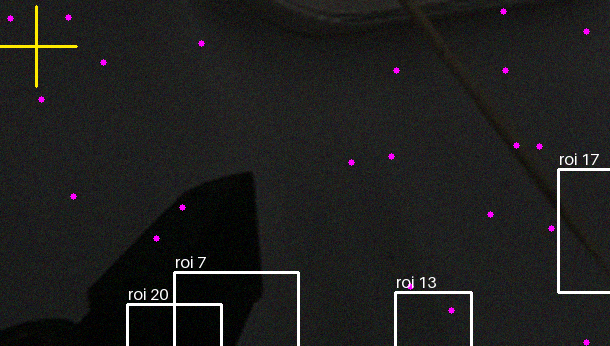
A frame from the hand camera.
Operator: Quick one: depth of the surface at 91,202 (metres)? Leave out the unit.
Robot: 0.135
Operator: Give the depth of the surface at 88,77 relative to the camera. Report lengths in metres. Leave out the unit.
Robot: 0.144
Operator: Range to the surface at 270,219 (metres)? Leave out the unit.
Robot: 0.144
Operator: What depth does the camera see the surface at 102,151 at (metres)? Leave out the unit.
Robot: 0.139
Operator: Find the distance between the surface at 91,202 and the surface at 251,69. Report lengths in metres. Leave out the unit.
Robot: 0.050
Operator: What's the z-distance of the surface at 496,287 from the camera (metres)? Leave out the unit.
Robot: 0.152
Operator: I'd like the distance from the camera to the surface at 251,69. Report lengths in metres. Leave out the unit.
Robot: 0.155
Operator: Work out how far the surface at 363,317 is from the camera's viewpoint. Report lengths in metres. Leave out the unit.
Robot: 0.140
